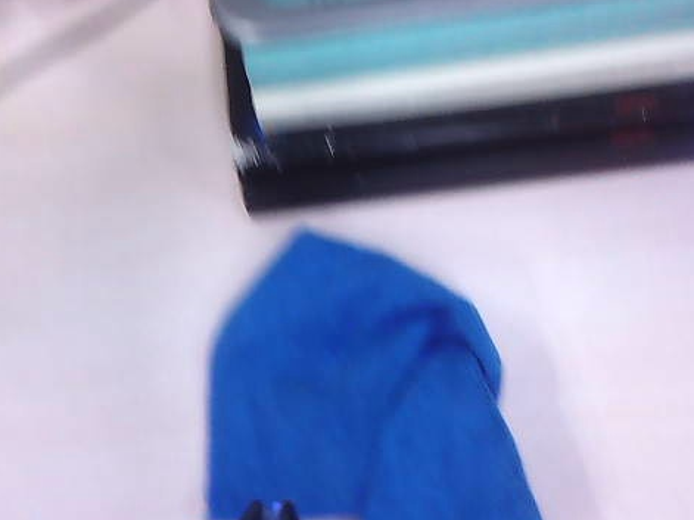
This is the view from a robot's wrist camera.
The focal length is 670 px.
Which is farther out, the spot at (92, 128) or the spot at (690, 479)? Use a full sentence. Answer: Looking at the spot at (92, 128) and the spot at (690, 479), the one further back is the spot at (92, 128).
Which is farther out, the spot at (379, 463) or the spot at (270, 296)? Use a full sentence. Answer: Looking at the spot at (379, 463) and the spot at (270, 296), the one further back is the spot at (270, 296).
Find the distance between the spot at (299, 0) and the camera. Use a full sentence. Answer: The spot at (299, 0) appears at a camera distance of 35 centimeters.
What's the distance between the spot at (270, 296) and the spot at (299, 0)? Use a full sentence. Answer: Measured in 3D, the distance from the spot at (270, 296) to the spot at (299, 0) is 16 centimeters.
